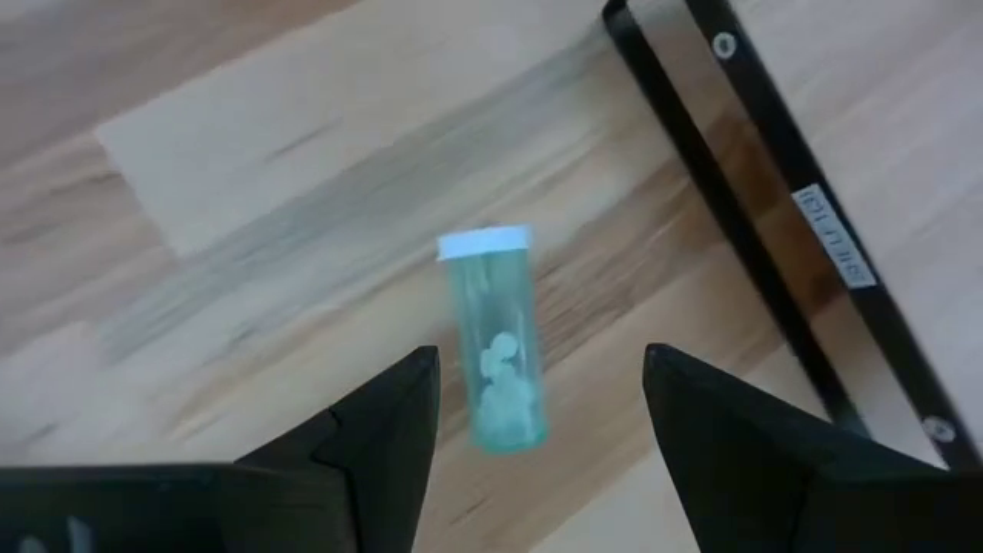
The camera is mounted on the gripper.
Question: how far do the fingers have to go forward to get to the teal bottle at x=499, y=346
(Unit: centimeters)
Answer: 3.7

